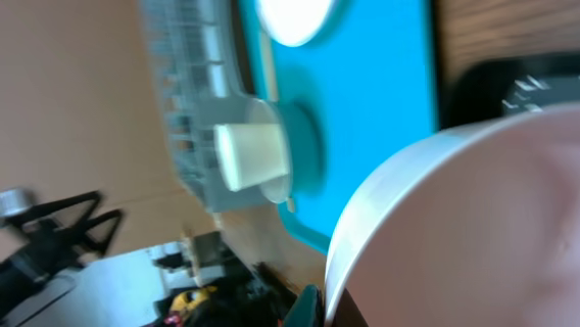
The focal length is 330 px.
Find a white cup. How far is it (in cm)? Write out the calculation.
Pixel: (250, 143)
Endpoints: (249, 124), (255, 184)
Span in pixels = √((255 − 249)² + (184 − 124)²) = 60 px
Actual span ≈ 6.7 cm
Distance = focal length × actual span ÷ span in pixels = 330 × 6.7 ÷ 60 = 36.9 cm
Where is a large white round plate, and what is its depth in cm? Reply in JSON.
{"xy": [293, 18], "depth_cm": 33.3}
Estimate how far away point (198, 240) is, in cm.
107.2
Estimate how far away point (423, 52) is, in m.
0.217
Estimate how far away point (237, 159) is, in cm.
34.6
